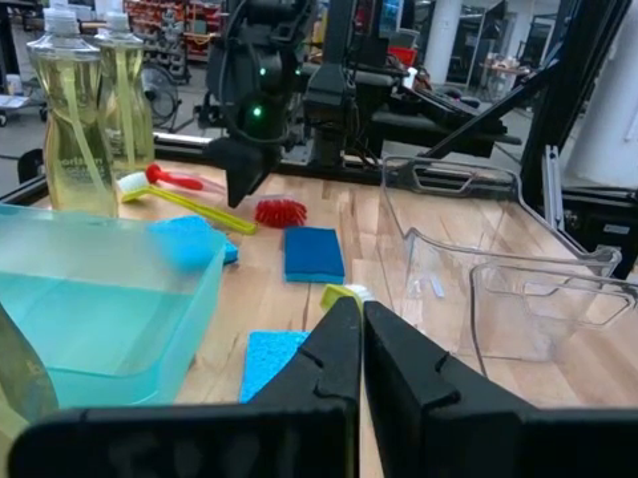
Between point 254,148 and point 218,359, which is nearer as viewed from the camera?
point 218,359

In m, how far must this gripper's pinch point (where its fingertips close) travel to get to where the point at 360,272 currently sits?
0.461

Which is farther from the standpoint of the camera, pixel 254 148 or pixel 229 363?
pixel 254 148

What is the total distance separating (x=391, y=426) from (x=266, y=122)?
19.04 inches

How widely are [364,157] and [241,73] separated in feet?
1.656

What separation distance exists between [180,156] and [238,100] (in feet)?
1.579

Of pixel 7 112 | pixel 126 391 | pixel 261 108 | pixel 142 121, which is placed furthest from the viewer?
pixel 7 112

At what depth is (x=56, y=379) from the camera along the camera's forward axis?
0.265 m

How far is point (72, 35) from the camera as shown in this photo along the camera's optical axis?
467 millimetres

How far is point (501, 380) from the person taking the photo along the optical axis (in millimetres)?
386

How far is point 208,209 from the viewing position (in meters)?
0.641

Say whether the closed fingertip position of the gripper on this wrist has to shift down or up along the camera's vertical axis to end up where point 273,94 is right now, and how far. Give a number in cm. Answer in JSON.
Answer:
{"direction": "up", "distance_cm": 18.9}

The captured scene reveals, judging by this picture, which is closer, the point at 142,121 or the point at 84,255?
the point at 84,255

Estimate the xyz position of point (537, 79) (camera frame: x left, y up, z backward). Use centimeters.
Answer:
(-44.4, 32.5, -86.3)

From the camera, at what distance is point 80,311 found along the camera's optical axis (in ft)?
1.362

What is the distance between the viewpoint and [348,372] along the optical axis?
68mm

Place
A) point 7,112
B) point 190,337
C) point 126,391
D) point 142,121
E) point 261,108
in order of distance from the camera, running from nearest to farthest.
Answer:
point 126,391, point 190,337, point 261,108, point 142,121, point 7,112

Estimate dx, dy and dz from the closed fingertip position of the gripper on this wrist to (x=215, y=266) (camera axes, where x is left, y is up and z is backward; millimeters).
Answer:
(104, -4, -279)

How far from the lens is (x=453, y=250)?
16.82 inches

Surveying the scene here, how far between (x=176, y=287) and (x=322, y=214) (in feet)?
1.046

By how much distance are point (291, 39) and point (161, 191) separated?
317 millimetres

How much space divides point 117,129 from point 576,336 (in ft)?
2.236

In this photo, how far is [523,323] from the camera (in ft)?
1.309

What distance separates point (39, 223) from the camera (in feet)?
1.427

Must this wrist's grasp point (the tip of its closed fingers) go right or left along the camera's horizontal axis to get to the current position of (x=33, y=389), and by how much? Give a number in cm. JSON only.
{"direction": "left", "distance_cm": 14.2}

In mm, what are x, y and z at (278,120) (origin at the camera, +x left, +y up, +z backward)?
(49, 145, -528)

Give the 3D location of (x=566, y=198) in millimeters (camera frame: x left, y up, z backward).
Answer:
(-601, 99, -1028)
